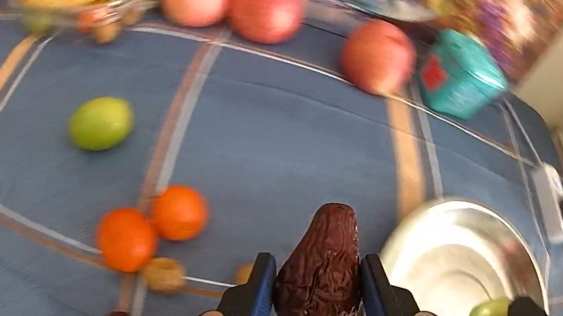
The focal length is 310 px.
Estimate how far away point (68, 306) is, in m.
0.139
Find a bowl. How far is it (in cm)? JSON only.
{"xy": [459, 256], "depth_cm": 26.5}
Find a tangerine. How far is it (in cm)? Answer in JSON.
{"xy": [125, 234], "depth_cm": 15.2}
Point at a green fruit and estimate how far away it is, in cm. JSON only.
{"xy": [100, 125], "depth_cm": 17.6}
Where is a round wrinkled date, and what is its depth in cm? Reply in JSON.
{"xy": [318, 283], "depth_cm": 10.4}
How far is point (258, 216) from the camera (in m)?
0.218
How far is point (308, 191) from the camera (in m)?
0.239
